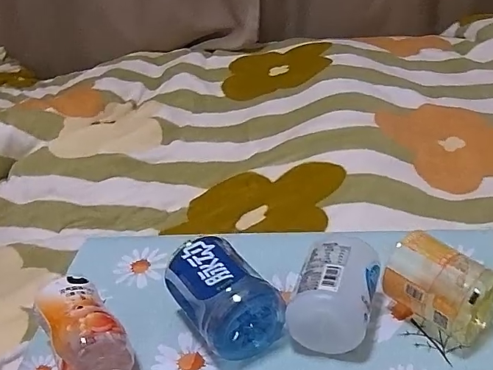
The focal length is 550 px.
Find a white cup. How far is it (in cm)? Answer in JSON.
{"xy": [335, 294], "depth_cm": 38.0}
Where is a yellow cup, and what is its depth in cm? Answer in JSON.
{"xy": [438, 290], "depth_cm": 38.5}
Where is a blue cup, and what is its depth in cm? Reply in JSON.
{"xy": [224, 298], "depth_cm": 38.4}
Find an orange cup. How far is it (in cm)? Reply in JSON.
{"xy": [84, 327], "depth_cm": 36.9}
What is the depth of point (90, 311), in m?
0.383
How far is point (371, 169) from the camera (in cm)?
85.3
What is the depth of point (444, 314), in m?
0.383
